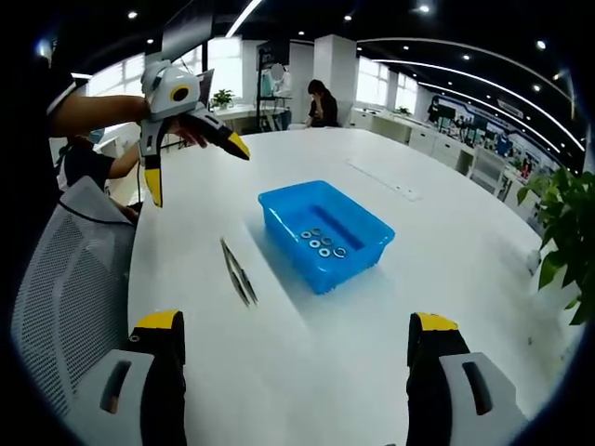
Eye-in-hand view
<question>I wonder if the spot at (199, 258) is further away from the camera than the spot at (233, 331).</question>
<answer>Yes</answer>
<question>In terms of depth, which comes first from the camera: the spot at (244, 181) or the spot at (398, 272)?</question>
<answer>The spot at (398, 272) is nearer.</answer>
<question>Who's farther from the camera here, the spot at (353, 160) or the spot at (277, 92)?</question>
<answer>The spot at (277, 92) is farther.</answer>
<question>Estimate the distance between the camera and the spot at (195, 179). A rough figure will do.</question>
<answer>18 in from the camera.</answer>
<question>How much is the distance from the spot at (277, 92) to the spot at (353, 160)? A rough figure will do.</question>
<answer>Somewhere around 72 in.</answer>
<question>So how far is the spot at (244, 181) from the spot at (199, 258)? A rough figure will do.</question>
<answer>I'd say 9 in.</answer>
